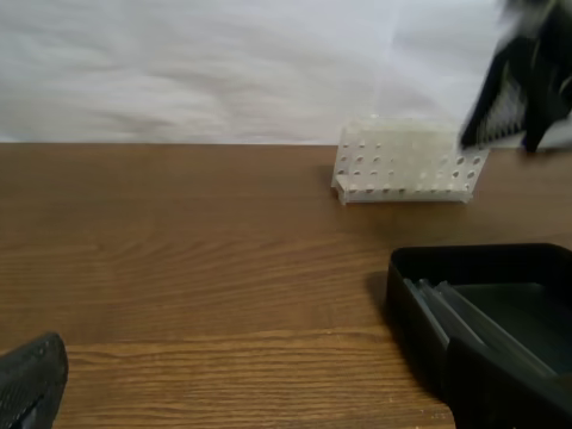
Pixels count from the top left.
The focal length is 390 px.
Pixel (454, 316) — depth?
approx. 33.8 cm
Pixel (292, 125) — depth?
approx. 62.6 cm
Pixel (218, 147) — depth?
approx. 60.4 cm
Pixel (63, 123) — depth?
approx. 55.3 cm
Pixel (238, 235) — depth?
approx. 41.1 cm
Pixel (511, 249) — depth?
approx. 37.5 cm
